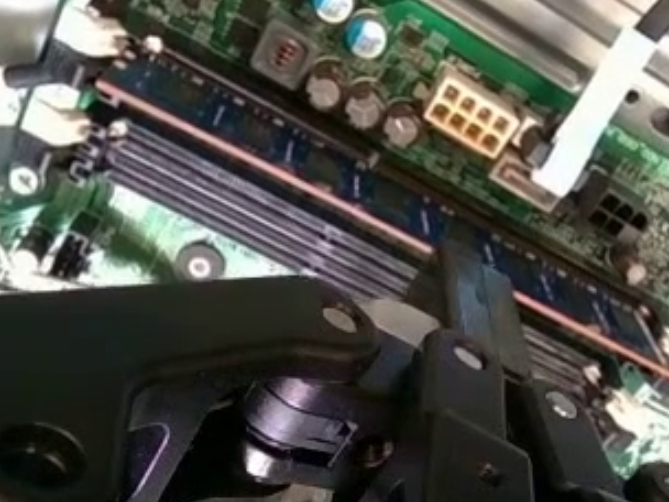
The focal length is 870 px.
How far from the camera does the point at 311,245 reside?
0.684ft

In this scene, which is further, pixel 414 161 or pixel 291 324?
pixel 414 161

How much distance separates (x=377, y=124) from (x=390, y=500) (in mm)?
114

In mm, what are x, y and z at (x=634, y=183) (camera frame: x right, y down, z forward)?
(71, -16, 202)

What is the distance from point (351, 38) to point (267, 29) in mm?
17

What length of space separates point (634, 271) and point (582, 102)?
0.152 ft

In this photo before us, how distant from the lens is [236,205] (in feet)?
0.674

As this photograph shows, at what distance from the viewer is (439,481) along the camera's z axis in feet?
0.279

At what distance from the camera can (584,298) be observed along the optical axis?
0.641ft

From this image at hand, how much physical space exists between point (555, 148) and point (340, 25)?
53 millimetres

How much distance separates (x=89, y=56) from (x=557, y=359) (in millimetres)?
128

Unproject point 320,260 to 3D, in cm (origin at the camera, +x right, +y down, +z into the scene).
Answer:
(-0.3, 0.3, 21.0)

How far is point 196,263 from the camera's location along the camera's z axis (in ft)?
0.719

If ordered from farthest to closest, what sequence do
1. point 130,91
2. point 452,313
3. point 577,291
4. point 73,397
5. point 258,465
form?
point 577,291 > point 130,91 > point 452,313 > point 258,465 > point 73,397

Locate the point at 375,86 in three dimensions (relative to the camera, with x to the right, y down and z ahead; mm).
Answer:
(9, -35, 194)

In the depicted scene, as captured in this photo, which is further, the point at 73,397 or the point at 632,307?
the point at 632,307

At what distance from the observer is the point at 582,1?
0.655ft

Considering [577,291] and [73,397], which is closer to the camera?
[73,397]

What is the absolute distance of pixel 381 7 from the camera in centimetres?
18.9

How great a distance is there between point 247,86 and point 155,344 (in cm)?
10.9

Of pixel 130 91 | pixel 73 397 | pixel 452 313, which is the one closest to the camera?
pixel 73 397

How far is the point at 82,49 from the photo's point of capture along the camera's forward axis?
180 mm

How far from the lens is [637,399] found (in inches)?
8.27
